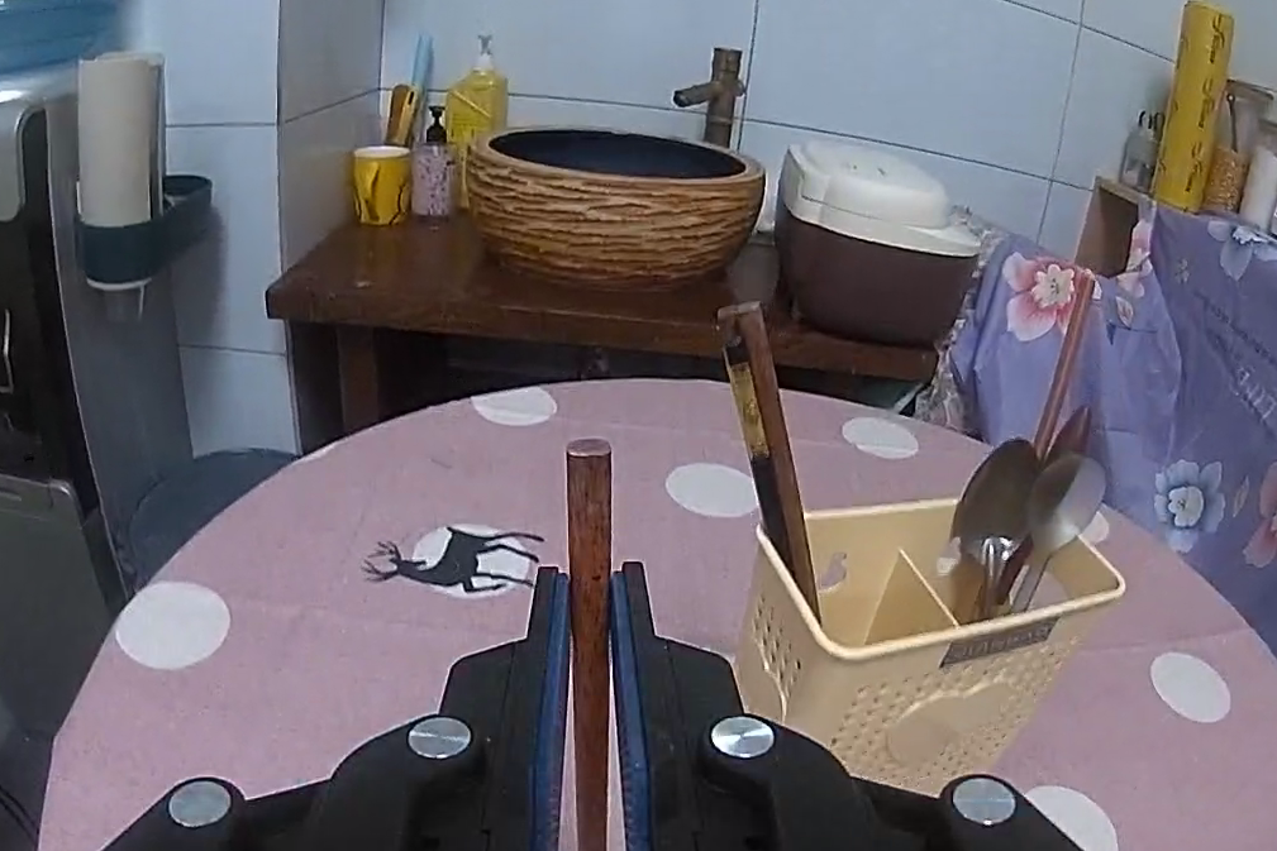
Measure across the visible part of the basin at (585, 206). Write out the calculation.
Actual size ≈ 34.4 cm
Edge pixels: (469, 194), (755, 223)
Apparent size = √((755 - 469)² + (223 - 194)²) = 287 px
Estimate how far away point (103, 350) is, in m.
0.750
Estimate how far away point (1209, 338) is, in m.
0.865
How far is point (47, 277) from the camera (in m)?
0.629
